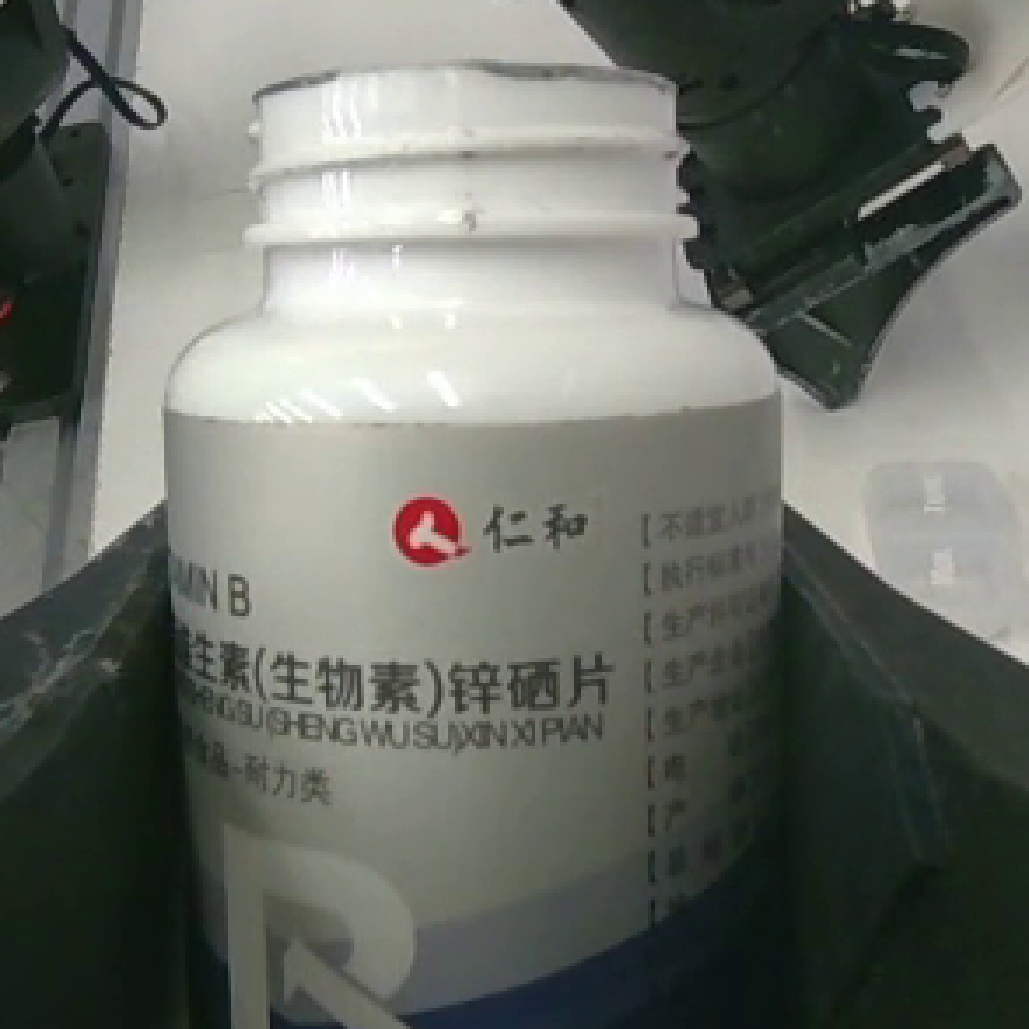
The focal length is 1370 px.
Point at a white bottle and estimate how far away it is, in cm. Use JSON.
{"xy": [474, 474], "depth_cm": 9.0}
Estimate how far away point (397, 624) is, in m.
0.091
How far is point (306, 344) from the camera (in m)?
0.096
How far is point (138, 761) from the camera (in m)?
0.099
